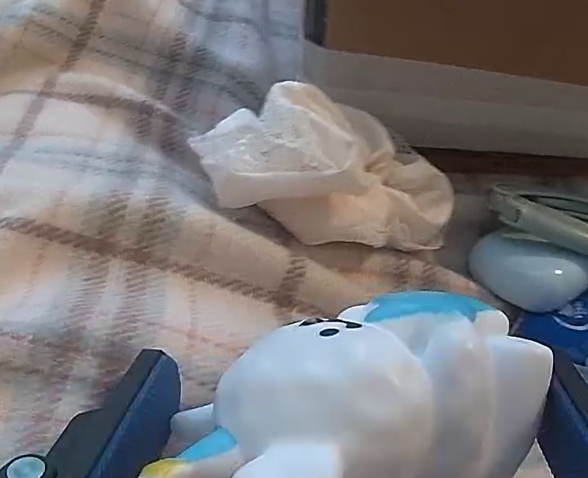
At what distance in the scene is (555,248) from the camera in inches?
7.96

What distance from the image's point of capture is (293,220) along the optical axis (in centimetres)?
18.4

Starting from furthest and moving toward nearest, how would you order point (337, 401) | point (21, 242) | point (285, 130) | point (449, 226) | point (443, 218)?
point (449, 226) → point (443, 218) → point (285, 130) → point (21, 242) → point (337, 401)

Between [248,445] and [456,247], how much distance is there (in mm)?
160

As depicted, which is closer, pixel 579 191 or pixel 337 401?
pixel 337 401

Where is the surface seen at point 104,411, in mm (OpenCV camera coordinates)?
(-34, 31, 92)

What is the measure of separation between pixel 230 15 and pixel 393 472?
234mm

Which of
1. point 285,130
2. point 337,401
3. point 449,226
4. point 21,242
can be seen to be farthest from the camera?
point 449,226

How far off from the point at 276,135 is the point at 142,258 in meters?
0.06

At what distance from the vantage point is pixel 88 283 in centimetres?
14.4

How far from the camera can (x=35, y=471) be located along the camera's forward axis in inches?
2.93

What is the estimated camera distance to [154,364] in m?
0.11

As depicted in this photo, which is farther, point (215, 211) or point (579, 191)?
point (579, 191)

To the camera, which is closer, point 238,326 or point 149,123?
point 238,326

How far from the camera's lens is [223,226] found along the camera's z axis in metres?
0.17

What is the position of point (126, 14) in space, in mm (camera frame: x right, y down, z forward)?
(-79, -102, 233)

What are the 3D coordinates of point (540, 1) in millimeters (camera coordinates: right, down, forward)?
(85, -83, 166)

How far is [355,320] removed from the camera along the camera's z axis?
0.353 feet

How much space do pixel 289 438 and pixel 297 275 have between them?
97 millimetres

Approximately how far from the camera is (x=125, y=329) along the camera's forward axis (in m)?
0.14

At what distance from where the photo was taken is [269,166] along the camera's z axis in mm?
174

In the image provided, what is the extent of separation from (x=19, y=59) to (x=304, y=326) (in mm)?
188
